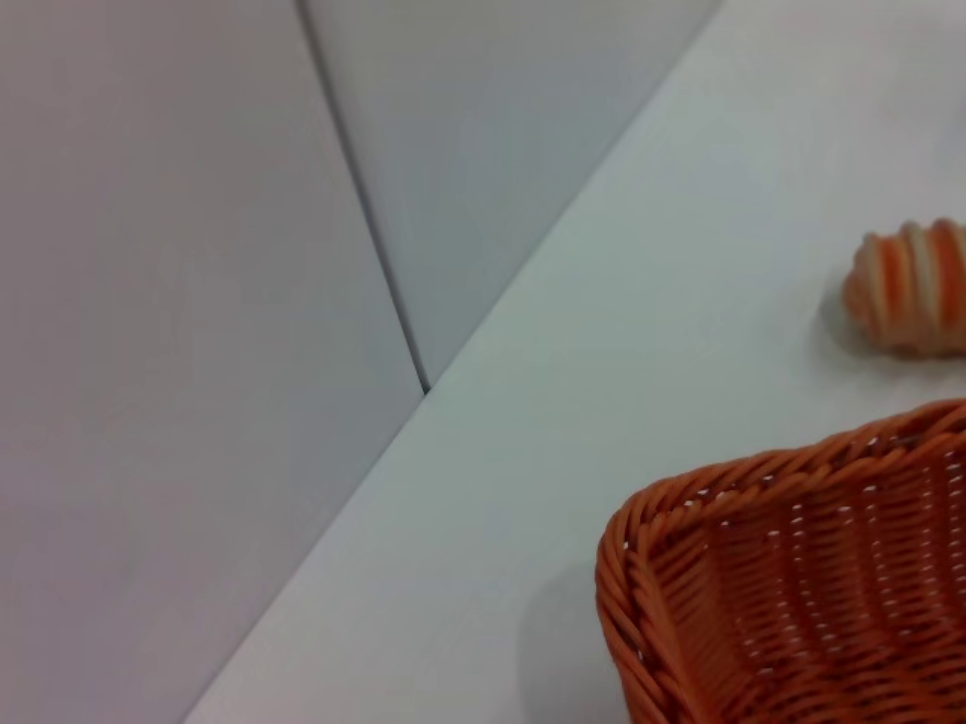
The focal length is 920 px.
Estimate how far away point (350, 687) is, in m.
0.367
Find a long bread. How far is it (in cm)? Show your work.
Pixel: (909, 288)
Opposite edges: (903, 225), (903, 355)
Apparent span = 355 − 225 = 130 px
Physical span ≈ 5.8 cm
Depth = focal length × physical span ÷ apparent span = 920 × 5.8 ÷ 130 = 41.0 cm
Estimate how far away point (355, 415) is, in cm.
39.5
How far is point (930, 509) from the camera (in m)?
0.312
